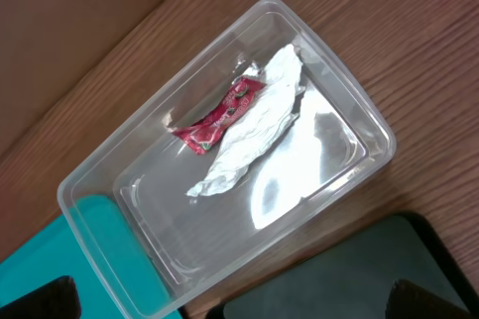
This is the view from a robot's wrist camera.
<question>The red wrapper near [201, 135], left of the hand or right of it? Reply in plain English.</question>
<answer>With the gripper as reference, the red wrapper near [201, 135] sits to the left.</answer>
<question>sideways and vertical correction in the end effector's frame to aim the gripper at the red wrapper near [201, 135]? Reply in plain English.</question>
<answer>To center the red wrapper near [201, 135] on the tool axis, the gripper moves 37mm left and 44mm down.</answer>
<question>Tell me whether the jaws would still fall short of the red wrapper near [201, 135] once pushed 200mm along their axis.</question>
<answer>Yes.</answer>
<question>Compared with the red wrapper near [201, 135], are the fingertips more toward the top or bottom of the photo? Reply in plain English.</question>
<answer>The fingertips are nearer the bottom of the photo than the red wrapper near [201, 135].</answer>
